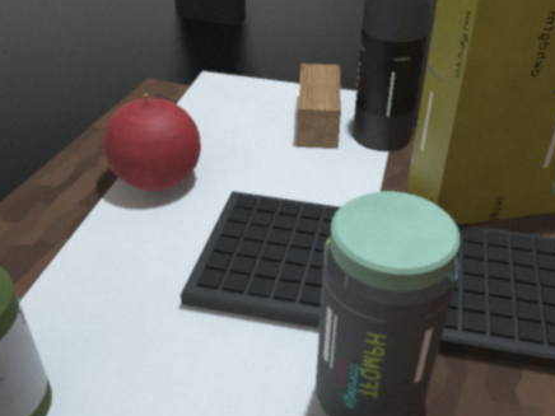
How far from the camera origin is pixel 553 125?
0.489 metres

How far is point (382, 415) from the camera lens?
35.4 cm

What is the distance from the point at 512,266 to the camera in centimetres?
47.3

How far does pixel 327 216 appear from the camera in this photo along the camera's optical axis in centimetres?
51.6

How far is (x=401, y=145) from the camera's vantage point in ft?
2.062

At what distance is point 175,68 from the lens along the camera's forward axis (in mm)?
2549

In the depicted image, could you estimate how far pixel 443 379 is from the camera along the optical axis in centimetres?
40.8

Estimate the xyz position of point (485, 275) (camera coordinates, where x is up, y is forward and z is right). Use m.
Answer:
(-0.051, 0.465, 0.157)

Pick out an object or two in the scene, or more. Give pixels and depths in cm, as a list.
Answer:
- box (536, 74): 45.6 cm
- block (318, 107): 60.8 cm

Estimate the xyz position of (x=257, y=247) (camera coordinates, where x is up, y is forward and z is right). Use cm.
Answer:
(-3.1, 48.6, -1.5)

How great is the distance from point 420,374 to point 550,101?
25.5cm

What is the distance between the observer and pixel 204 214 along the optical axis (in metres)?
0.546

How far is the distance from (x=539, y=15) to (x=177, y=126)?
0.291 metres
